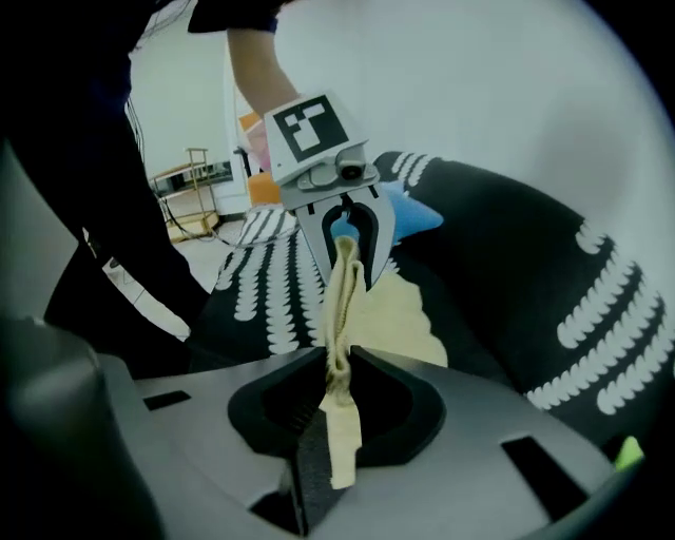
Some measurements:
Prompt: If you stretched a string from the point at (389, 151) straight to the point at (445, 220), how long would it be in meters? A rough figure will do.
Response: approx. 0.49 metres

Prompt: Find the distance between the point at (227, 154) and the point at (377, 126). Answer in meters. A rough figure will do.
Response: approx. 1.27 metres

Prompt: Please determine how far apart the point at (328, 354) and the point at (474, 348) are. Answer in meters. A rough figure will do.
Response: approx. 0.29 metres

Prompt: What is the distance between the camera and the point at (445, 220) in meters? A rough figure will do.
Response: approx. 0.34 metres

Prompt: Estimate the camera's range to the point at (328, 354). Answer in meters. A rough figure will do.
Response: approx. 0.10 metres

